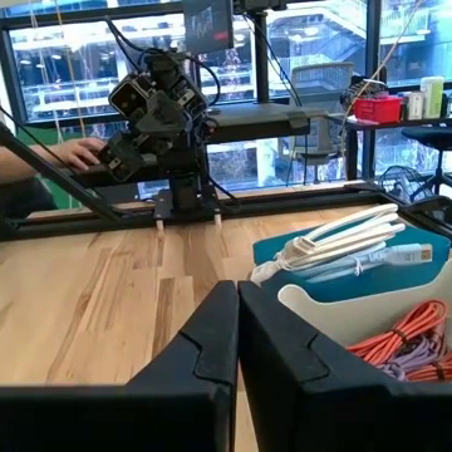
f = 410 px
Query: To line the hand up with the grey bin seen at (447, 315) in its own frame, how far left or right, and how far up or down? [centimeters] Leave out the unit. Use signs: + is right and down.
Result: [20.0, 13.9]
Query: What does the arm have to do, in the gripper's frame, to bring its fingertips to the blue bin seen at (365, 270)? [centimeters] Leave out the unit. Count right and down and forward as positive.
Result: [13.8, 11.2, 23.9]
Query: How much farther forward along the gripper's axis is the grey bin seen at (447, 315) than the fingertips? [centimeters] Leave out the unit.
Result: 20.5
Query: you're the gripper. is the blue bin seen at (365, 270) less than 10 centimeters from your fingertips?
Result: No
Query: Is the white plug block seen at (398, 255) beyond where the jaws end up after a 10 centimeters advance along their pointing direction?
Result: Yes
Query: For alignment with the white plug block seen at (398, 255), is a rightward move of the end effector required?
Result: Yes
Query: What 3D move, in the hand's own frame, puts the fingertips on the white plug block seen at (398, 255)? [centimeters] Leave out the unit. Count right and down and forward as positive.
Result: [16.6, 9.8, 24.1]
